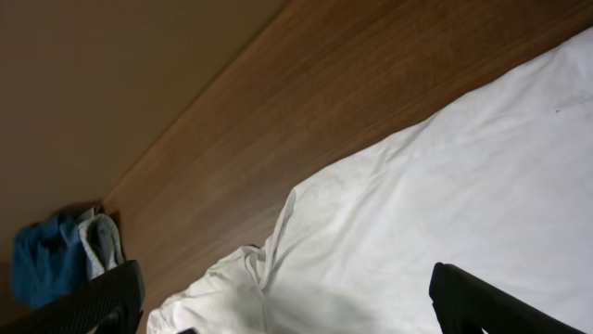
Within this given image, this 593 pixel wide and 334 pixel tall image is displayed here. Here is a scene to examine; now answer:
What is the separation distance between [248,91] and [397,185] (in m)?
0.248

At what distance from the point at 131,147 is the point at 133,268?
1.763 ft

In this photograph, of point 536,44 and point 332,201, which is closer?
point 536,44

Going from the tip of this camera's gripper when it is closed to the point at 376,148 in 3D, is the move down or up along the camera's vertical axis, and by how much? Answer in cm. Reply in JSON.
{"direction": "up", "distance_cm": 5.2}

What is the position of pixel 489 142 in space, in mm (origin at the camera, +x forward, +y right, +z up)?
(247, 162, 20)

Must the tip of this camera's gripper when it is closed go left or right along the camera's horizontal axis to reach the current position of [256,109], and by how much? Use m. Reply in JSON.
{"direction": "left", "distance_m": 0.051}

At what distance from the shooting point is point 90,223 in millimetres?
612

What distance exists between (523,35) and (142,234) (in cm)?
62.4

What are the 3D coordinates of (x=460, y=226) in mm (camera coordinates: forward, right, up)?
(254, 142, -52)

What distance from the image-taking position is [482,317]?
2.82 inches

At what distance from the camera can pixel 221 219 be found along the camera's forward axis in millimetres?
438

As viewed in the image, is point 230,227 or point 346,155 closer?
point 346,155

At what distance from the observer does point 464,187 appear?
0.833ft

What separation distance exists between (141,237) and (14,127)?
266 millimetres

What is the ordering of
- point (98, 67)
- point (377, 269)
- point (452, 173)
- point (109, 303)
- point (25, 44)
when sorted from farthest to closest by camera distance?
1. point (98, 67)
2. point (25, 44)
3. point (377, 269)
4. point (452, 173)
5. point (109, 303)

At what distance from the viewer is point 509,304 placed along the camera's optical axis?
6.6 centimetres

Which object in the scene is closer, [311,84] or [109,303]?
[109,303]

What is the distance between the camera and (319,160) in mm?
347

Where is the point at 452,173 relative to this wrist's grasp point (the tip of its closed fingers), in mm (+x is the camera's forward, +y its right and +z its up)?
(166, 139, 28)

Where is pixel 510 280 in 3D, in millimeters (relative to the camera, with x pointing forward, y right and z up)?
(231, 168, -89)

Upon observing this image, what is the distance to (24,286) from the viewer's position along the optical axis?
2.151 feet

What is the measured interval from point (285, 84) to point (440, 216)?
0.782 feet

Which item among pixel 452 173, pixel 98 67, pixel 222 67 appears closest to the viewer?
pixel 452 173

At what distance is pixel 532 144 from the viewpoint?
9.04 inches

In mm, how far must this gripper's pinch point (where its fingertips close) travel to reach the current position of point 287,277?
279

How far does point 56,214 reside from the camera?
663 millimetres

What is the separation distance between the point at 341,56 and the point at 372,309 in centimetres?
27.1
